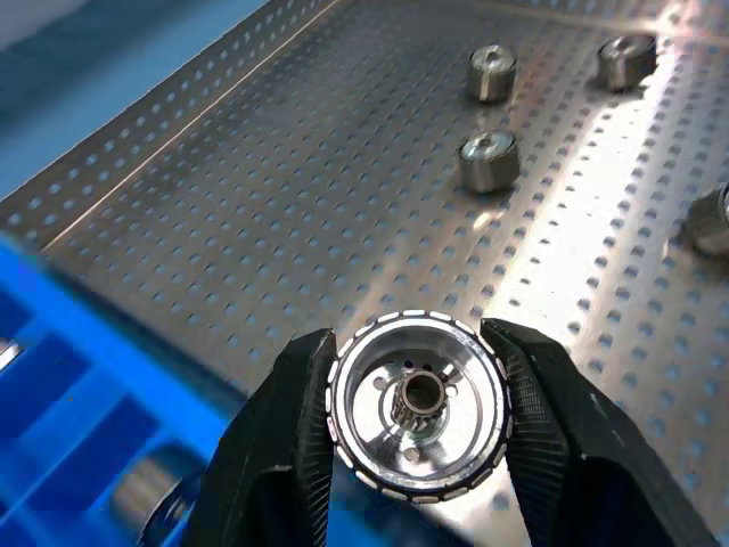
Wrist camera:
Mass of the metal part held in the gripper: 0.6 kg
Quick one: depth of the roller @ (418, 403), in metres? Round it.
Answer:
Its depth is about 0.09 m.
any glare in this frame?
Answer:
Yes, there's bright glare on the perforated metal surface toward the right.
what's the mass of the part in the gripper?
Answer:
The held metal part has a mass of 0.6 kg.
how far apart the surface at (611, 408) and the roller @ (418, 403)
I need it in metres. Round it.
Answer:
Close to 0.04 m.
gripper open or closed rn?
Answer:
Closed on a round metal part
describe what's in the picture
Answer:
A black two-finger gripper holds a round metal part over a perforated metal tray with more cylindrical metal parts on it, next to a blue divided bin.
